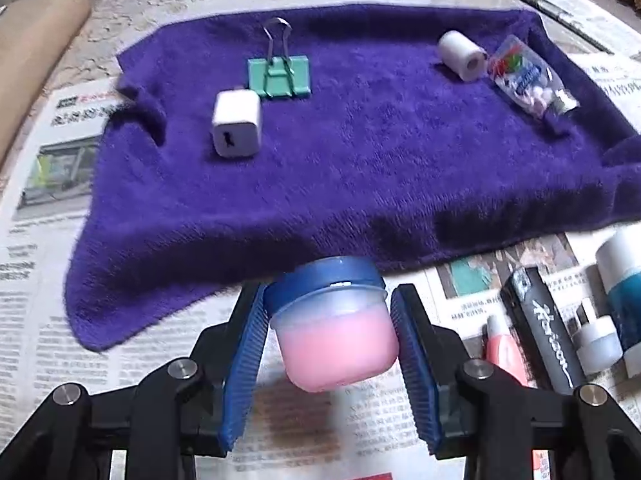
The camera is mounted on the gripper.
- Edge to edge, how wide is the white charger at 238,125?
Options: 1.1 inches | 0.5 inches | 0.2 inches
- 1.1 inches
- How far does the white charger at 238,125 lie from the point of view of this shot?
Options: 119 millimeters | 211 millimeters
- 211 millimeters
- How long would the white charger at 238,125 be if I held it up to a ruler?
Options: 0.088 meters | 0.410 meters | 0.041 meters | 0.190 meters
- 0.041 meters
